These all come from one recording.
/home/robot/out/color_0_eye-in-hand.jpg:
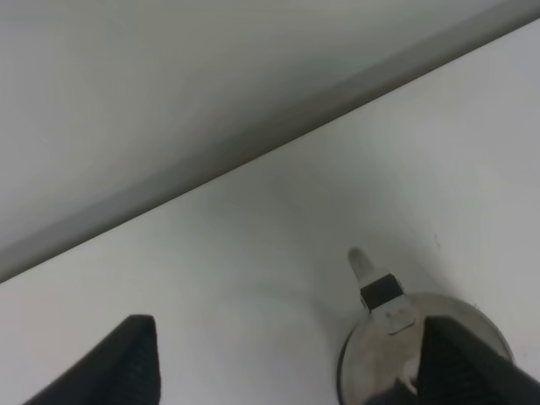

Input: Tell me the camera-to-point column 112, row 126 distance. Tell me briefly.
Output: It's 14.3 in away.
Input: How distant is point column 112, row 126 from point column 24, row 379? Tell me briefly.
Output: Roughly 7.4 in.
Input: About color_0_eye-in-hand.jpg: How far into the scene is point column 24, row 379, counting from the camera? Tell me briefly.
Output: Point column 24, row 379 sits about 14.9 in away.
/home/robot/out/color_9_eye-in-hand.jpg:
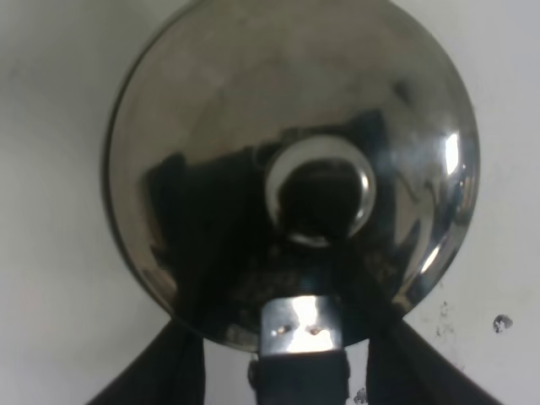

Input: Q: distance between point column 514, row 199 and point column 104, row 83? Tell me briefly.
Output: About 6.0 in.
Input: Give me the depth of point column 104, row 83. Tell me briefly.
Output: Depth: 6.9 in.
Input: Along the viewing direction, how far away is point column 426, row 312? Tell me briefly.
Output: About 7.5 in from the camera.
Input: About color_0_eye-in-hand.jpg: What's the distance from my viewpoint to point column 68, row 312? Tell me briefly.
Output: Looks like 15.3 in.
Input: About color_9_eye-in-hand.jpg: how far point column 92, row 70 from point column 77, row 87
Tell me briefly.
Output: About 0.3 in.
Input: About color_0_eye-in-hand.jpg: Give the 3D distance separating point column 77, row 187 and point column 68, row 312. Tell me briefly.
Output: They're about 3.7 in apart.
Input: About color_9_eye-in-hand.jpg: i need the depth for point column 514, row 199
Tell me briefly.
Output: The depth is 7.5 in.
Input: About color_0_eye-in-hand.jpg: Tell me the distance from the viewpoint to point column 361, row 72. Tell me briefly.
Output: I'd estimate 17.1 in.
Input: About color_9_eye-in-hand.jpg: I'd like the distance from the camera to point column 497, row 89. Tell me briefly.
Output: Close to 7.4 in.
